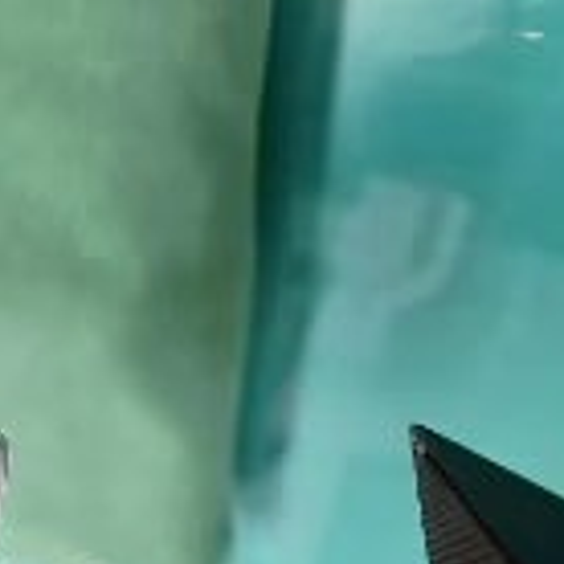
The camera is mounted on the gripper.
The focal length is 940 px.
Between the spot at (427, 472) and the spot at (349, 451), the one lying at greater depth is the spot at (349, 451).
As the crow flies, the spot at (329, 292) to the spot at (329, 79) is 4.5 cm.
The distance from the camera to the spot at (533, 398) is 20.4 cm.
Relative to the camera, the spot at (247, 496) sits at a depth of 23.0 cm.
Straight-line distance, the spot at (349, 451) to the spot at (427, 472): 6.1 cm.
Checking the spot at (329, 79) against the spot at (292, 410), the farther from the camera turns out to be the spot at (292, 410).
